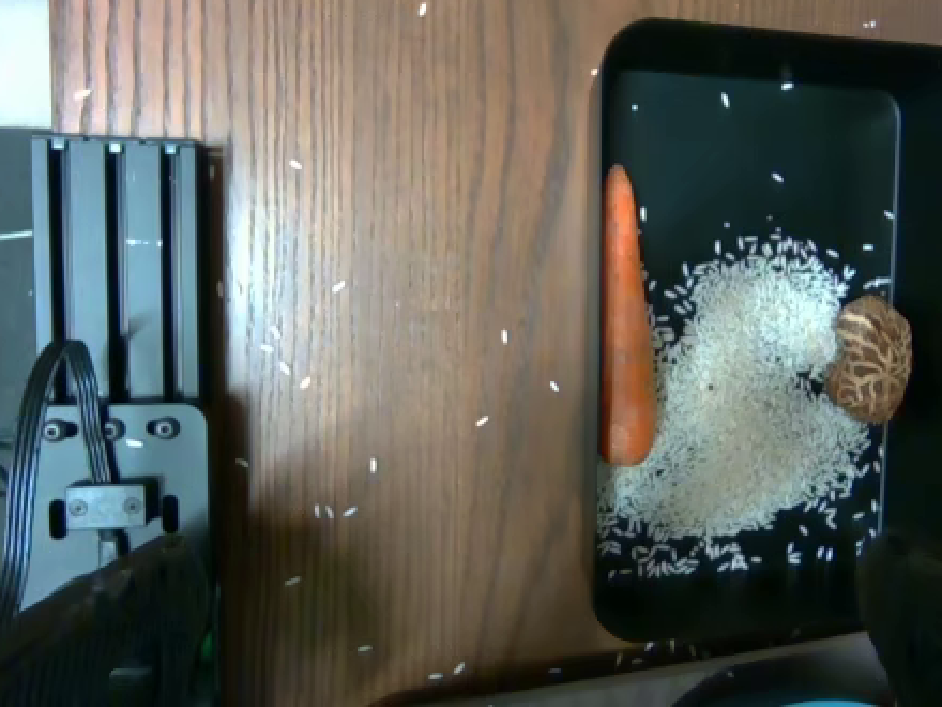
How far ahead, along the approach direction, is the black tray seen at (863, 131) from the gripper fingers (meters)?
0.290 meters ahead.
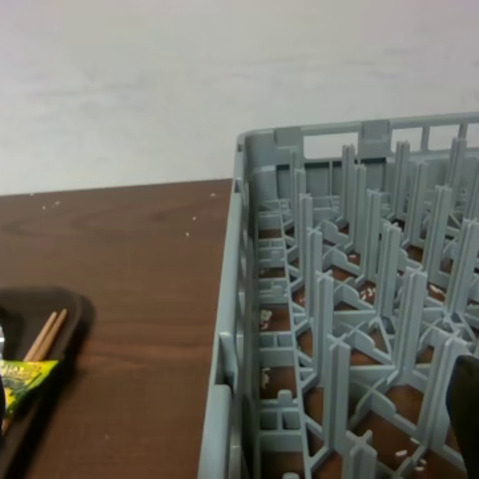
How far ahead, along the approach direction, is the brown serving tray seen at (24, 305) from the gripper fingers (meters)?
0.262 meters ahead.
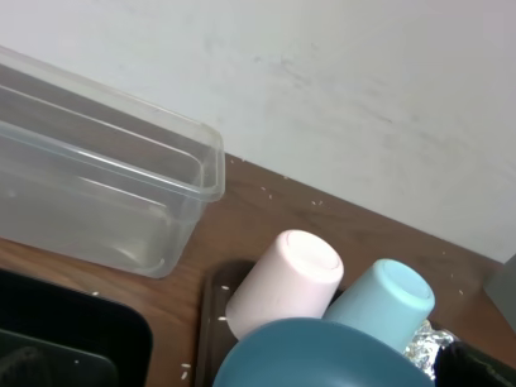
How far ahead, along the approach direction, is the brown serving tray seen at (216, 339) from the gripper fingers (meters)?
0.171 meters ahead.
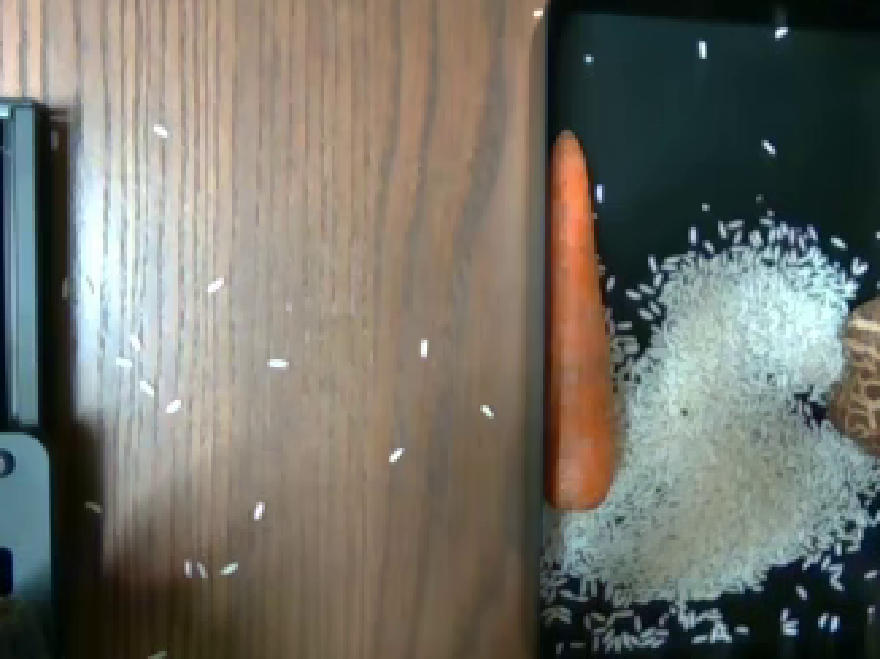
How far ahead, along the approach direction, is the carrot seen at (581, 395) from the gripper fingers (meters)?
0.197 meters ahead.
